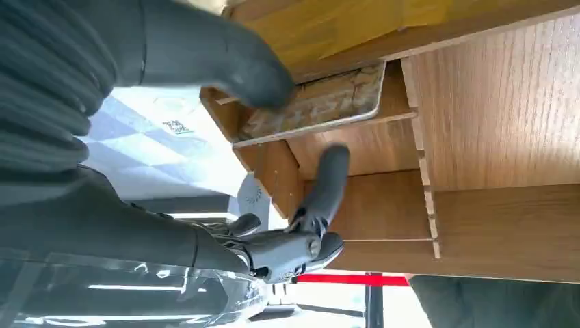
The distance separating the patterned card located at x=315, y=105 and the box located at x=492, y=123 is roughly 0.126 meters.
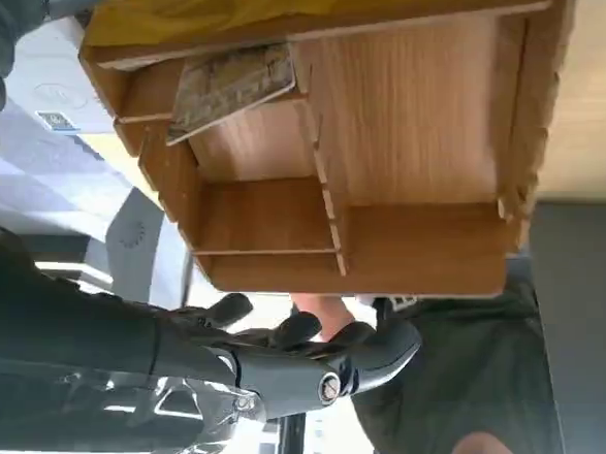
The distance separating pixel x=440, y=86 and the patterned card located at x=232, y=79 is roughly 0.115 meters.
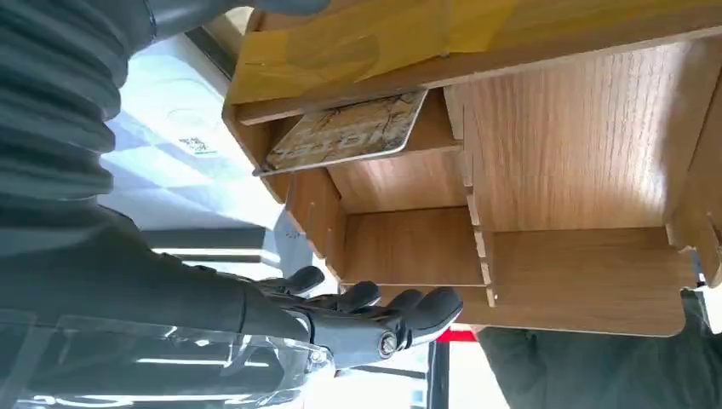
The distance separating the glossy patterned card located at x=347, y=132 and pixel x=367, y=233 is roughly 0.138 meters.
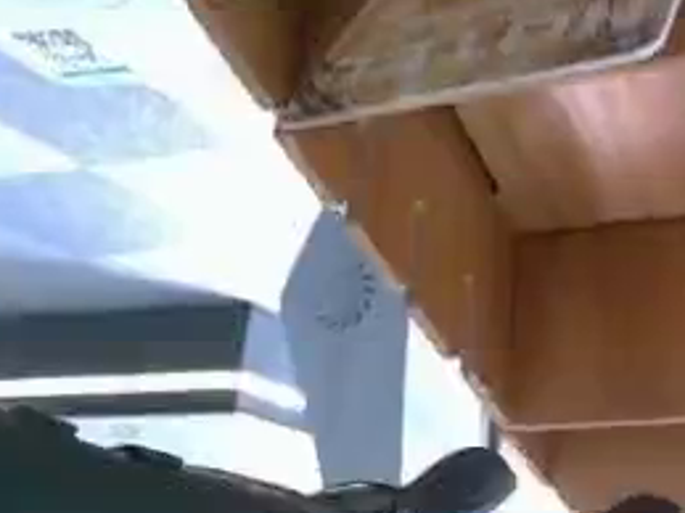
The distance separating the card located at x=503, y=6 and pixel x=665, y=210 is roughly 0.129 meters.
